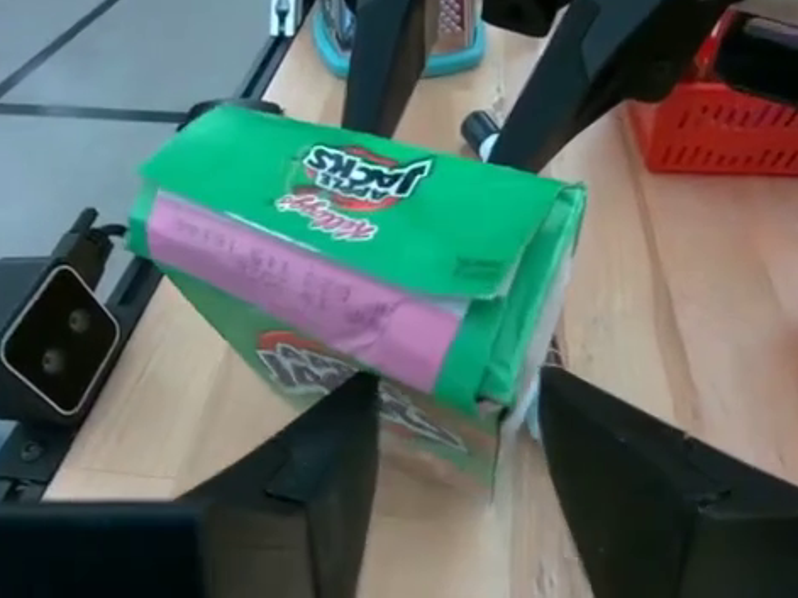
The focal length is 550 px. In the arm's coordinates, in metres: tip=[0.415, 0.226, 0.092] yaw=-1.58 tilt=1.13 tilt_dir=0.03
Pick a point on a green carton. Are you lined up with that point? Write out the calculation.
Green carton: pixel (361, 251)
Going straight down, the gripper lands at: (459, 389)
Offset right in the picture ≈ -0.015 m
Offset up in the picture ≈ 0.005 m
Picture right, in the arm's axes = (cos(yaw), sin(yaw)) = (cos(-1.58), sin(-1.58)) = (-0.009, -1.000)
Picture up, in the arm's axes = (-sin(yaw), cos(yaw)) = (1.000, -0.009)
Move = offset right × picture right + offset up × picture up = -0.015 × (-0.009, -1.000) + 0.005 × (1.000, -0.009) = (0.005, 0.015) m
New position = tip + move = (0.415, 0.226) + (0.005, 0.015) = (0.420, 0.241) m
Length of the move = √(0.005² + 0.015²) = 0.016 m
Lined up (within 0.02 m)? 0.016 < 0.02, so yes
